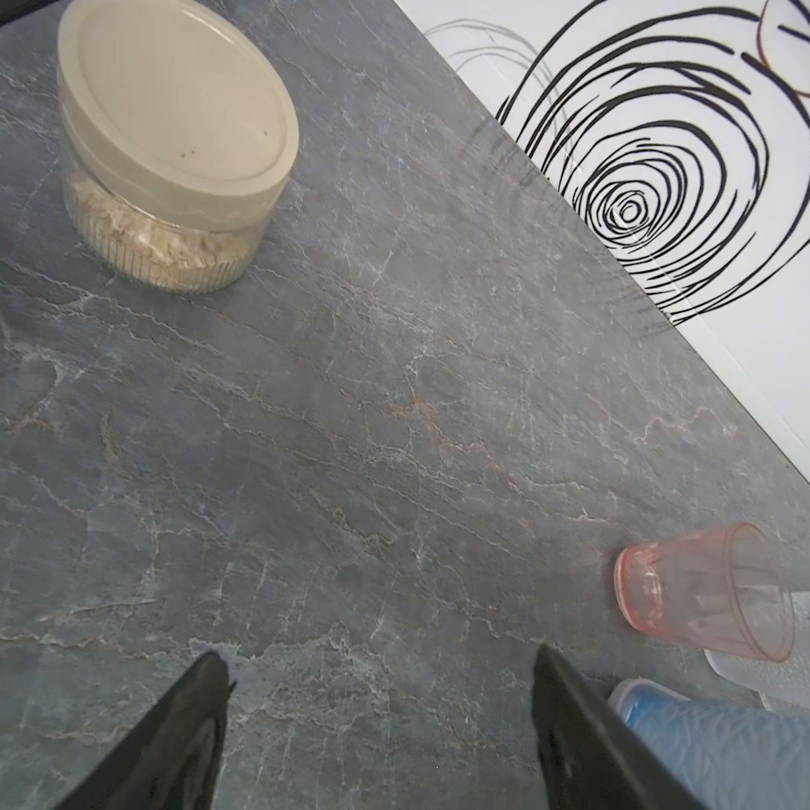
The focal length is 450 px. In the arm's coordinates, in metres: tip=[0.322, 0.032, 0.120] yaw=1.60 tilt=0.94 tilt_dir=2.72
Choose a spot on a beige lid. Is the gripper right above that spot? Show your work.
Beige lid: pixel (173, 96)
Going straight down, the gripper lands at: (232, 632)
Error right in the picture ≈ -0.056 m
Error up in the picture ≈ 0.166 m
Picture right, in the arm's axes = (cos(yaw), sin(yaw)) = (cos(1.60), sin(1.60)) = (-0.029, 1.000)
Picture up, in the arm's axes = (-sin(yaw), cos(yaw)) = (-1.000, -0.029)
Move = error right * picture right + error up * picture up = -0.056 * (-0.029, 1.000) + 0.166 * (-1.000, -0.029) = (-0.164, -0.061) m
Goal = tip + move = (0.322, 0.032) + (-0.164, -0.061) = (0.158, -0.029) m
Length of the move = sqrt((-0.164)^2 + (-0.061)^2) = 0.175 m
Lined up (within 0.02 m)? 0.175 >= 0.02, so no
